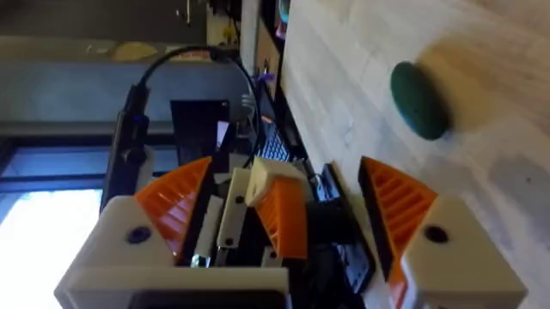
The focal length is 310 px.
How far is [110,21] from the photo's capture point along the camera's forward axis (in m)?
3.805

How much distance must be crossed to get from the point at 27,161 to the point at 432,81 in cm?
366.8

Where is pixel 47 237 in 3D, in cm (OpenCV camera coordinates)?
(-213.4, 81.0, 289.7)

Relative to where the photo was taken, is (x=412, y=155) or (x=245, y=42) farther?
(x=245, y=42)

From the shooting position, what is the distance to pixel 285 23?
3.042ft

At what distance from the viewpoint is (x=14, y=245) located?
2.794 meters

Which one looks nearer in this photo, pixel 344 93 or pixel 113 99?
pixel 344 93

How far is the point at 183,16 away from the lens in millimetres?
4244

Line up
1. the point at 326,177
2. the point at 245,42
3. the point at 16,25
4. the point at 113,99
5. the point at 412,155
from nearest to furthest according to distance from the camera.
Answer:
1. the point at 412,155
2. the point at 326,177
3. the point at 245,42
4. the point at 113,99
5. the point at 16,25

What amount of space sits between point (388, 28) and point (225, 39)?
14.243ft

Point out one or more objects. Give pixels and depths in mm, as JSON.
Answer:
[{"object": "teal vegetable", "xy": [419, 101], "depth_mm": 273}]

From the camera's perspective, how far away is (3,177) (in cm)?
283.5

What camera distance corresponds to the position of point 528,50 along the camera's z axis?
20.3cm

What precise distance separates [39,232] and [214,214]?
3.434m

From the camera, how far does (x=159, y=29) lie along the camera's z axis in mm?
3950

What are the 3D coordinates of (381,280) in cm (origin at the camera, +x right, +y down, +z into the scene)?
(12.4, 15.9, 38.2)

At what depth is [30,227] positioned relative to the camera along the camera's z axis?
9.528 ft

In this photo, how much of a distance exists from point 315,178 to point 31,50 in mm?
3164
